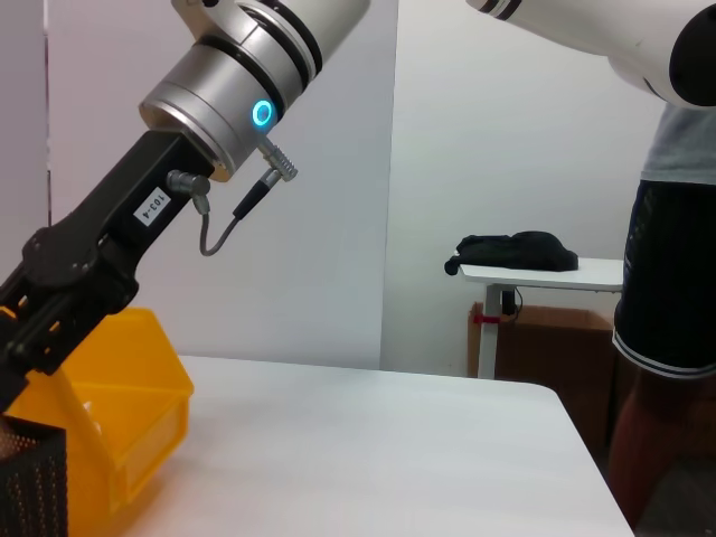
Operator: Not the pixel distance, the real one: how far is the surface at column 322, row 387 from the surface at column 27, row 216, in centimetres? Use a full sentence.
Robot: The distance of the surface at column 322, row 387 from the surface at column 27, row 216 is about 38.9 cm.
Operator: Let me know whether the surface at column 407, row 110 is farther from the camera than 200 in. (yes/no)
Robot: no
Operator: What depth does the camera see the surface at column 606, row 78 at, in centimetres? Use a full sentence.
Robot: The surface at column 606, row 78 is at a depth of 259.0 cm.
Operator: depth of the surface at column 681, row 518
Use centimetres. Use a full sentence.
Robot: The range from the camera to the surface at column 681, row 518 is 201.7 cm.
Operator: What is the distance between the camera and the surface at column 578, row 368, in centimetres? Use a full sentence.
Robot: The surface at column 578, row 368 has a depth from the camera of 247.5 cm.
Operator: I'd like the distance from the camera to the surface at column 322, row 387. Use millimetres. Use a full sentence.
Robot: The surface at column 322, row 387 appears at a camera distance of 731 mm.
